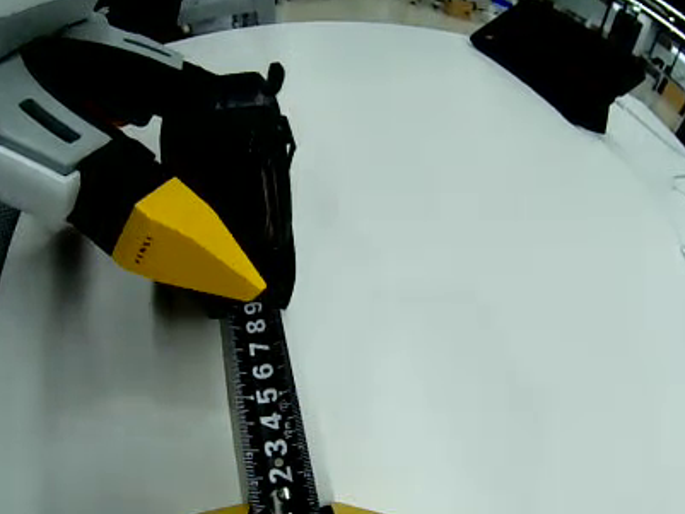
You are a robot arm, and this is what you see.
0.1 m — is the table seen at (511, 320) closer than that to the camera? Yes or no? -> No
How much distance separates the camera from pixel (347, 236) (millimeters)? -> 194 mm
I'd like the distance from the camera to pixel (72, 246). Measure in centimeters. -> 18.1 cm
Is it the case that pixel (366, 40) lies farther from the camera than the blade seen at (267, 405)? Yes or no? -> Yes
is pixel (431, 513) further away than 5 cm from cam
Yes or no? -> Yes
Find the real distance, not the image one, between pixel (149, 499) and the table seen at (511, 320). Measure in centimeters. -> 18.5 cm
